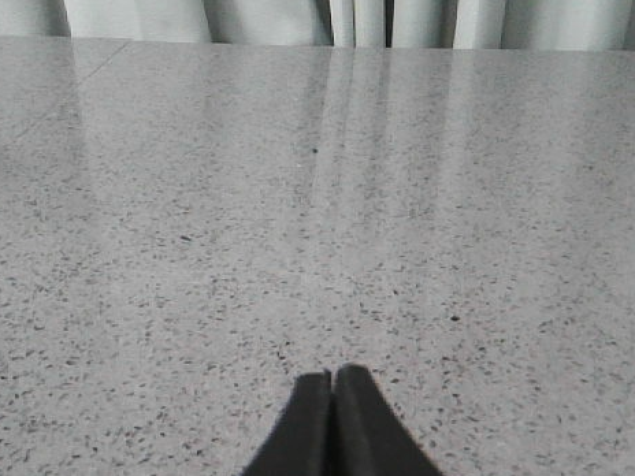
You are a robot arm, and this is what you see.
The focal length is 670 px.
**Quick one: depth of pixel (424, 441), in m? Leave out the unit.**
0.202

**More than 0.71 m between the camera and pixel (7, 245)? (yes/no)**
no

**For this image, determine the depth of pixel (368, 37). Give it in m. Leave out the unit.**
0.646

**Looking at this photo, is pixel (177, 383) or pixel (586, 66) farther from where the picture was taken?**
pixel (586, 66)

